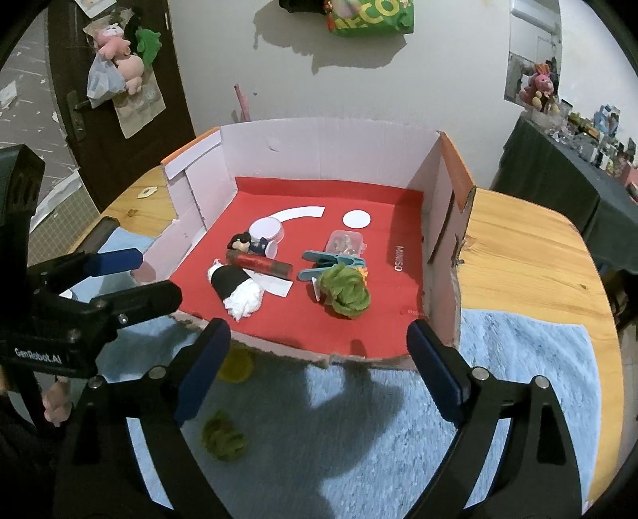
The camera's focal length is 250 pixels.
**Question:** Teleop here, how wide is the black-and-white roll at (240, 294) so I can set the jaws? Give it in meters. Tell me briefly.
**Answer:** The black-and-white roll at (240, 294) measures 0.032 metres across.

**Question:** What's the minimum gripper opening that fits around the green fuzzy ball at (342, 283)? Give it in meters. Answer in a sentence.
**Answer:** The green fuzzy ball at (342, 283) is approximately 0.030 metres in width.

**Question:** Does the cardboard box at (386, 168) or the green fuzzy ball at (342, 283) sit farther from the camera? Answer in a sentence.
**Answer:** Between the cardboard box at (386, 168) and the green fuzzy ball at (342, 283), the object deeper in the scene is the cardboard box.

